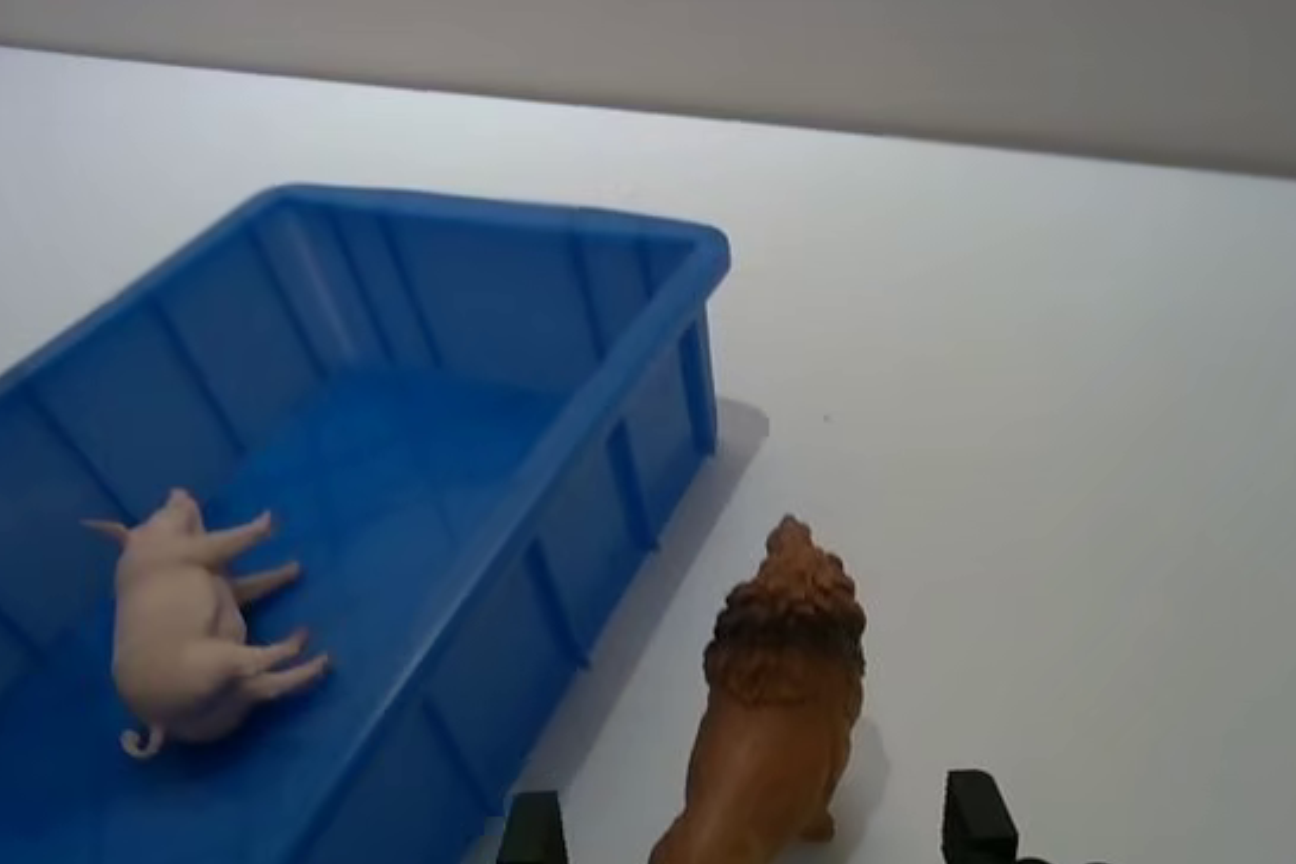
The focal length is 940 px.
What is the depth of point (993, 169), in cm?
43.6
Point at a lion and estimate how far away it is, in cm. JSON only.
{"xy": [765, 760], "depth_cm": 18.2}
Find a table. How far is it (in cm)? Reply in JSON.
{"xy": [1112, 428], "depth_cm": 31.3}
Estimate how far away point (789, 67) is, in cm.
47.4
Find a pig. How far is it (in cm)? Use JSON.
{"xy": [183, 630], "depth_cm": 24.2}
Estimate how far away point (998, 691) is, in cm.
24.8
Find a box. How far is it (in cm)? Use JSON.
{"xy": [504, 217], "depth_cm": 29.9}
